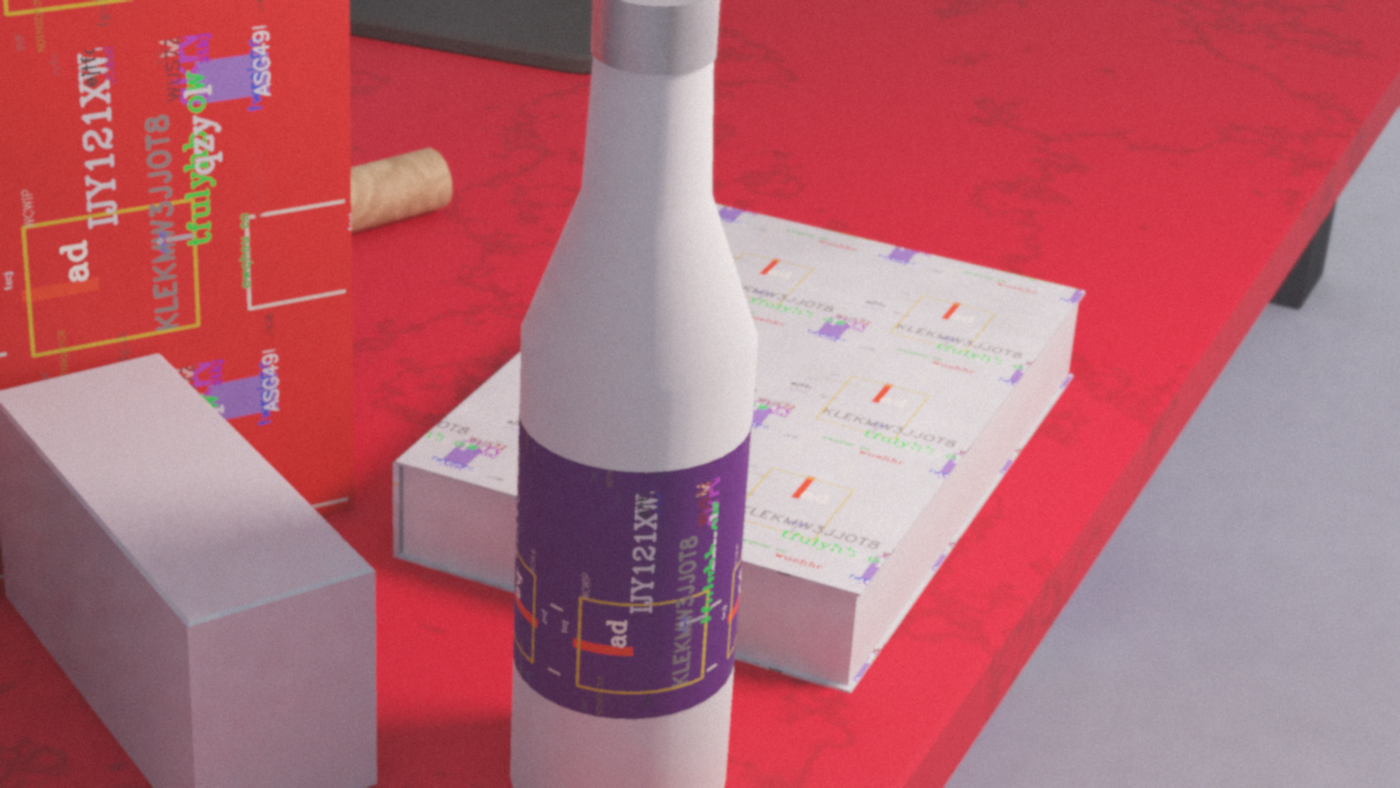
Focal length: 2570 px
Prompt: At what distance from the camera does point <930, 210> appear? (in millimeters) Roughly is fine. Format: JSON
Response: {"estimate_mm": 1063}

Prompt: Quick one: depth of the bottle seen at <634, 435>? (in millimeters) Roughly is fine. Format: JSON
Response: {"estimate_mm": 631}

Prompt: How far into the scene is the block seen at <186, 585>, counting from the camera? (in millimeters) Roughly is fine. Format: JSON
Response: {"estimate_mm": 660}

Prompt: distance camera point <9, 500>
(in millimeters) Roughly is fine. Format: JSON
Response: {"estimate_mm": 749}

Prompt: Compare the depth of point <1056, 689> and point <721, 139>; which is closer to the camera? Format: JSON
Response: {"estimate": "point <721, 139>"}

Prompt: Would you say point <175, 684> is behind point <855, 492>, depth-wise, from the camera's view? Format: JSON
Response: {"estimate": false}

